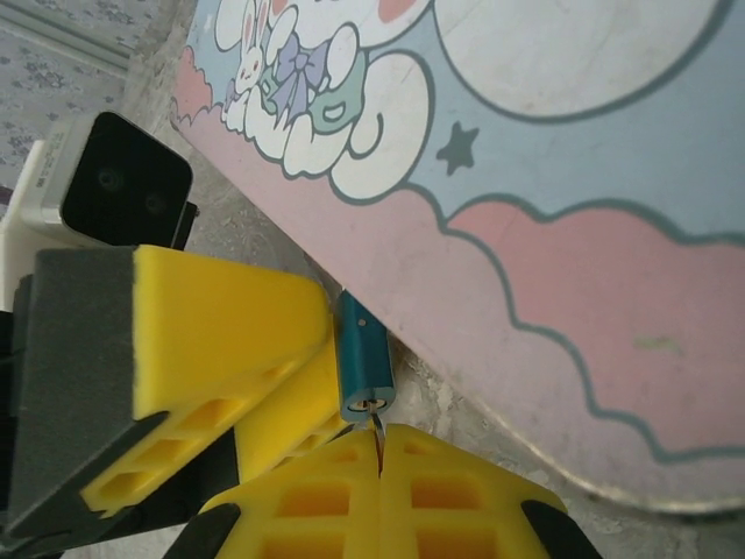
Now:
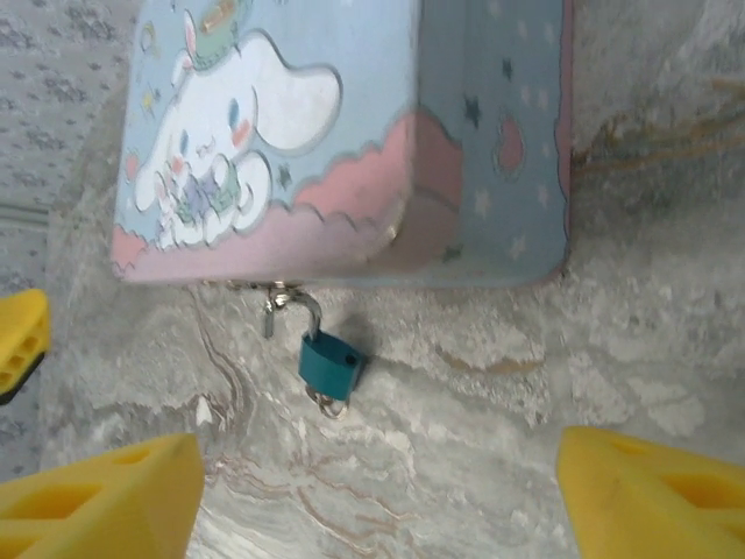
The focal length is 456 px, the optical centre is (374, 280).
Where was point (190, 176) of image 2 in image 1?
moved
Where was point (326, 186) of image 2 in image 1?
moved
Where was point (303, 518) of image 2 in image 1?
hidden
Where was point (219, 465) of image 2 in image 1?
hidden
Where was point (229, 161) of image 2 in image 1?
moved
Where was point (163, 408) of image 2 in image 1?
hidden
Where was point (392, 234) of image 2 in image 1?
moved
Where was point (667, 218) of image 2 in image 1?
out of view
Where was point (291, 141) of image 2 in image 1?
moved
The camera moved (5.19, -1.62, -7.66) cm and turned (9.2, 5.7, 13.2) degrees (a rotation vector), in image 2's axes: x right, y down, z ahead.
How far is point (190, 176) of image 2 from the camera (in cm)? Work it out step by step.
Same point in image 1: it moved, so can't triangulate
Depth by eye ≈ 14.5 cm
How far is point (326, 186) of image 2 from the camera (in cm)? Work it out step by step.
Same point in image 1: it moved, so can't triangulate
Depth by eye ≈ 9.6 cm
